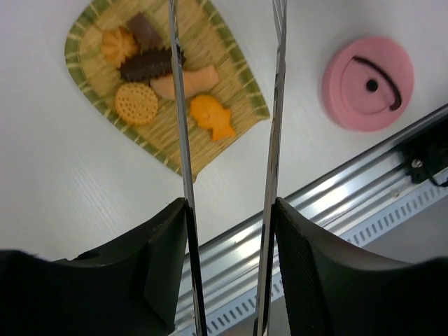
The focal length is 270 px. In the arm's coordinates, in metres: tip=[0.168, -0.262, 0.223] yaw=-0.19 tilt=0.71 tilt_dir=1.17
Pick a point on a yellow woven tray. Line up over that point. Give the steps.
Yellow woven tray: at (234, 84)
Going straight down, the gripper lands at: (204, 156)
Offset right in the image ≈ 0.039 m
Offset up in the image ≈ 0.085 m
Image right, in the arm's axes = (cos(yaw), sin(yaw)) = (cos(-0.19), sin(-0.19)) = (0.982, -0.189)
Image up, in the arm's axes = (-sin(yaw), cos(yaw)) = (0.189, 0.982)
Move = offset right * image right + offset up * image up = 0.039 * (0.982, -0.189) + 0.085 * (0.189, 0.982) = (0.054, 0.076) m
New position = tip + move = (0.168, -0.262) + (0.054, 0.076) = (0.222, -0.186) m
Length of the move = sqrt(0.054^2 + 0.076^2) = 0.093 m
Lined up already (within 0.02 m)? 0.093 >= 0.02, so no
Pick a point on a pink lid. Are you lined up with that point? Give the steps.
Pink lid: at (367, 84)
Going straight down, the gripper lands at: (204, 156)
Offset right in the image ≈ 0.217 m
Offset up in the image ≈ 0.088 m
Image right, in the arm's axes = (cos(yaw), sin(yaw)) = (cos(-0.19), sin(-0.19)) = (0.982, -0.189)
Image up, in the arm's axes = (-sin(yaw), cos(yaw)) = (0.189, 0.982)
Move = offset right * image right + offset up * image up = 0.217 * (0.982, -0.189) + 0.088 * (0.189, 0.982) = (0.230, 0.045) m
New position = tip + move = (0.168, -0.262) + (0.230, 0.045) = (0.398, -0.217) m
Length of the move = sqrt(0.230^2 + 0.045^2) = 0.234 m
Lined up (within 0.02 m)? 0.234 >= 0.02, so no
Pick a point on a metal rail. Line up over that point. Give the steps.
Metal rail: at (336, 203)
Going straight down, the gripper lands at: (204, 156)
Offset right in the image ≈ 0.196 m
Offset up in the image ≈ -0.080 m
Image right, in the arm's axes = (cos(yaw), sin(yaw)) = (cos(-0.19), sin(-0.19)) = (0.982, -0.189)
Image up, in the arm's axes = (-sin(yaw), cos(yaw)) = (0.189, 0.982)
Move = offset right * image right + offset up * image up = 0.196 * (0.982, -0.189) + (-0.080) * (0.189, 0.982) = (0.177, -0.116) m
New position = tip + move = (0.168, -0.262) + (0.177, -0.116) = (0.345, -0.378) m
Length of the move = sqrt(0.177^2 + (-0.116)^2) = 0.212 m
Lined up already (within 0.02 m)? 0.212 >= 0.02, so no
